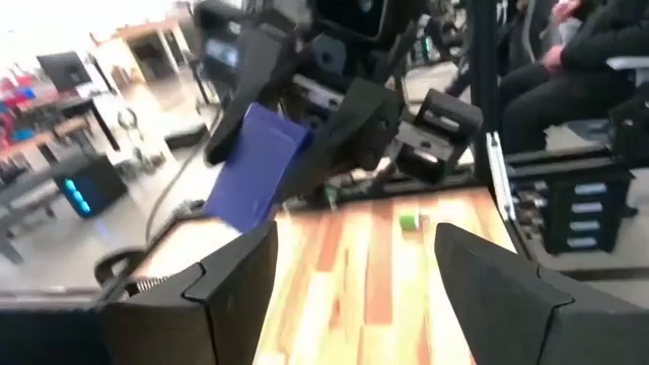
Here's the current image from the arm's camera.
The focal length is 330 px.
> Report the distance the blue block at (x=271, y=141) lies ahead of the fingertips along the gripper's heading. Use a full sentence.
Looking down the gripper's axis, the fingertips are behind the blue block at (x=271, y=141) by 2.3 inches.
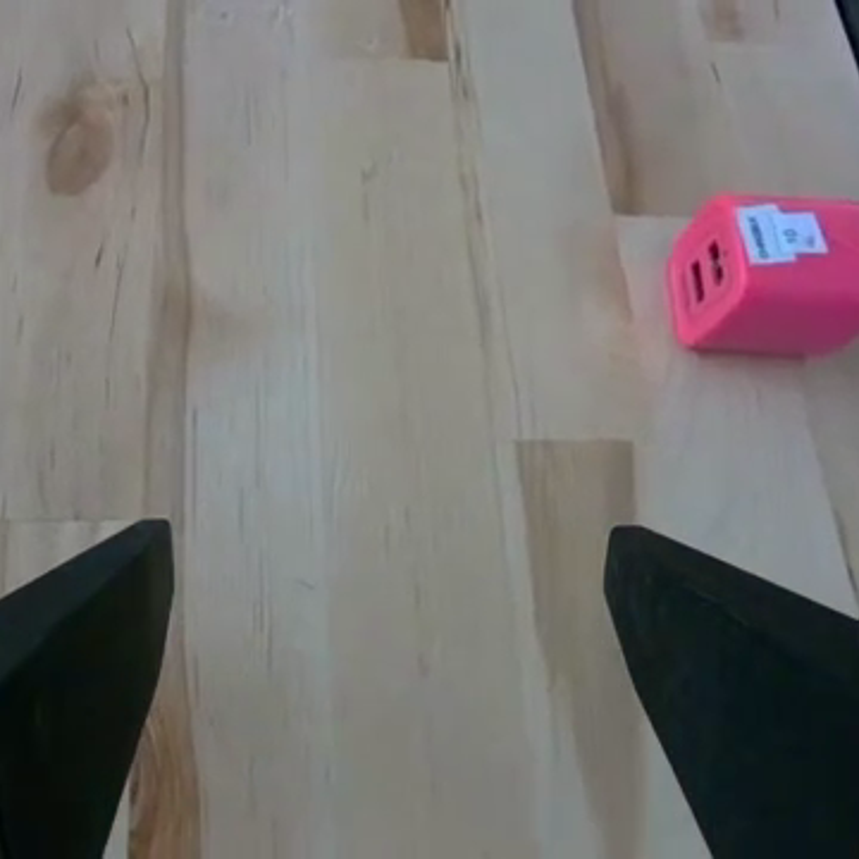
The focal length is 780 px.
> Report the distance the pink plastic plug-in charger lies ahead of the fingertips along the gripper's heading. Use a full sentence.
Looking down the gripper's axis, the fingertips are behind the pink plastic plug-in charger by 3.6 inches.
